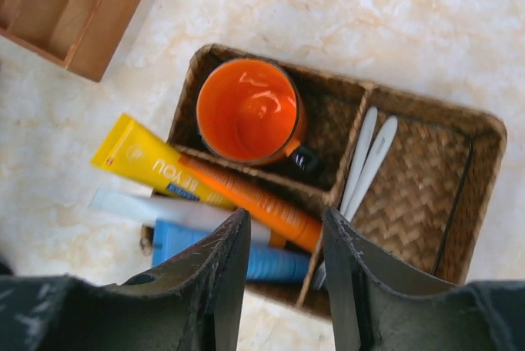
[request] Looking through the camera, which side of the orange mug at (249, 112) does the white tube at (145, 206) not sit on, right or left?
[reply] right
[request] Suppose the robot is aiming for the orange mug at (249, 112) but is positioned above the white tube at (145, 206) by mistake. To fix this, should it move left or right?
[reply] right
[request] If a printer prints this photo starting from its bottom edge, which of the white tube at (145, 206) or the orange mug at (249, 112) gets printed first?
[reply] the white tube
